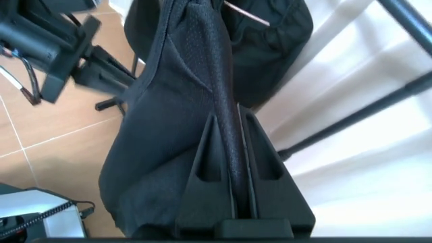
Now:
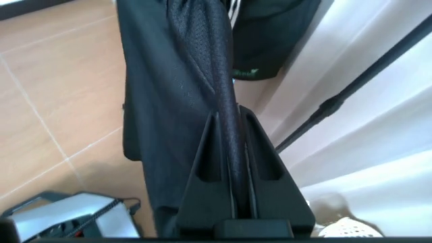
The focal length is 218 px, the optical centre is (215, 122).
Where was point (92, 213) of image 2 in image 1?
[40, 212]
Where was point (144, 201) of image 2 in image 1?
[98, 206]
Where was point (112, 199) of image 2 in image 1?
[65, 200]
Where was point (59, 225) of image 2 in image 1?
[1, 220]
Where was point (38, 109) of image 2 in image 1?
[1, 91]
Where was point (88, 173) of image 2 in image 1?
[44, 167]
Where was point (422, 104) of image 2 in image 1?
[352, 165]
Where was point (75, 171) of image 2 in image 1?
[29, 163]
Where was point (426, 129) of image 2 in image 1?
[352, 185]
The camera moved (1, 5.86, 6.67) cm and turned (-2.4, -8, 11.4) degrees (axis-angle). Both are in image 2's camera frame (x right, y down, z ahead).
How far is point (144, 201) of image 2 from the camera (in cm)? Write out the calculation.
Same point in image 1: (98, 206)
Lens distortion: small
Corrected for the turn = (98, 206) rotated by (2.4, 8, -11.4) degrees = (152, 208)
Disparity in x = 152 - 144 = 8 px, too small to triangulate
Estimated depth ~ 98.1 cm
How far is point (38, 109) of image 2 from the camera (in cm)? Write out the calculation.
Same point in image 1: (1, 91)
Lens distortion: too large to triangulate
Estimated depth ~ 103.3 cm
